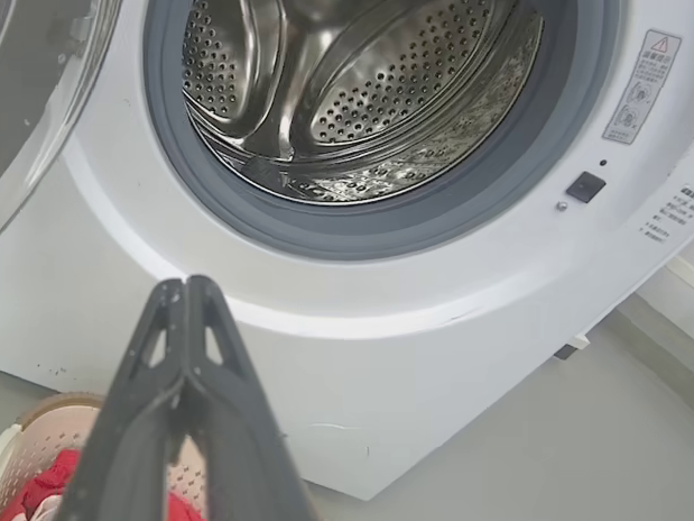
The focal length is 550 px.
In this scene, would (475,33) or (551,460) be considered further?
(551,460)

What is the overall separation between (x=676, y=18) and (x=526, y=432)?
0.87 meters

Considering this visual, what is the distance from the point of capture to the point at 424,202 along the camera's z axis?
53.7 centimetres

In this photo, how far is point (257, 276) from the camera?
528 millimetres

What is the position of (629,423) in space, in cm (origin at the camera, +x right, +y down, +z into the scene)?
(61.2, 36.5, 141.1)

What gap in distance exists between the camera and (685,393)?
1729 millimetres

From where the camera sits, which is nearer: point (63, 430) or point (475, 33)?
point (63, 430)

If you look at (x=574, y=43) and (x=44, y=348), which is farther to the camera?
(x=44, y=348)

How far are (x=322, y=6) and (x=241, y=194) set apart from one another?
15.65 inches

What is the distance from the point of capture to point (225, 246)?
1.657 feet

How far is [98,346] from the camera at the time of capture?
21.12 inches

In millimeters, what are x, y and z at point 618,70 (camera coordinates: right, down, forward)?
(192, -139, 459)

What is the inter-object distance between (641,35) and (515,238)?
0.18 meters

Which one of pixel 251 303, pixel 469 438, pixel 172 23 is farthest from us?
pixel 469 438

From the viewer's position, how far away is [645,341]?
6.072ft

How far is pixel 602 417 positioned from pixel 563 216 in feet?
3.23

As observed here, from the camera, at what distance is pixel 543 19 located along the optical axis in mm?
456

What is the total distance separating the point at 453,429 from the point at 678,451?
101.3 cm

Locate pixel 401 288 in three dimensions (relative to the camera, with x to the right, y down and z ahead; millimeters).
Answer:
(48, 26, 554)

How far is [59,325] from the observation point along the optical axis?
0.52m

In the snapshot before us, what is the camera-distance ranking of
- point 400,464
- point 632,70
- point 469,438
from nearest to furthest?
point 632,70
point 400,464
point 469,438

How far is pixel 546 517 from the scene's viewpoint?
98.7 cm

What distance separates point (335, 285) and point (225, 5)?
0.44 meters
